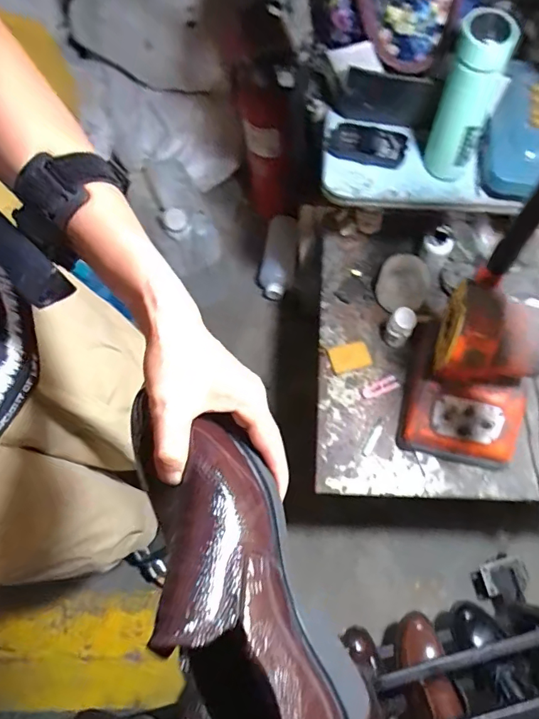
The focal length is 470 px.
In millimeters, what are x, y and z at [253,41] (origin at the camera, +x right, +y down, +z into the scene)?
(-20, -642, 1107)

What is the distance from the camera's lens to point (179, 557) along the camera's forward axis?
25.9cm

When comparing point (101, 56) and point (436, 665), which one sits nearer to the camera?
point (436, 665)

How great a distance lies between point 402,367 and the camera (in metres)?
0.82

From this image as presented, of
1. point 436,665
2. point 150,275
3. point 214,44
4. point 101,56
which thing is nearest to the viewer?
point 150,275

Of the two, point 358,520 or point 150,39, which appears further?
point 150,39

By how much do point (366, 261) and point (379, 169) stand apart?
0.20m

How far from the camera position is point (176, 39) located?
1267 mm

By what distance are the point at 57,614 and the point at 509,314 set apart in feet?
3.83

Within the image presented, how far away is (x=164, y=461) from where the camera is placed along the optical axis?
283 millimetres

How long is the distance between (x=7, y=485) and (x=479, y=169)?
74.5 centimetres

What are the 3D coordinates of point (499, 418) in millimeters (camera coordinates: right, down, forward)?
(365, 96, 687)

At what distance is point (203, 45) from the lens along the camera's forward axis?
124.5 cm

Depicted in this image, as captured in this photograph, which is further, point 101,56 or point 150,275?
point 101,56

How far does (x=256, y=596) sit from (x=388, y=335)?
648mm

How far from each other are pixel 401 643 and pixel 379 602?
0.657ft

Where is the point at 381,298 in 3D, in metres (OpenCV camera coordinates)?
(0.210, -0.104, 0.864)

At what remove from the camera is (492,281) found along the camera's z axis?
0.60m

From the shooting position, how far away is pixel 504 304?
0.61 m

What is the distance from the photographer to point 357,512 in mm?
1112

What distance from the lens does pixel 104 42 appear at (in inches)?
52.36

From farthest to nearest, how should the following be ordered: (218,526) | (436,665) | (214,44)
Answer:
1. (214,44)
2. (436,665)
3. (218,526)

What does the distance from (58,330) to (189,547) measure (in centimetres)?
33.0
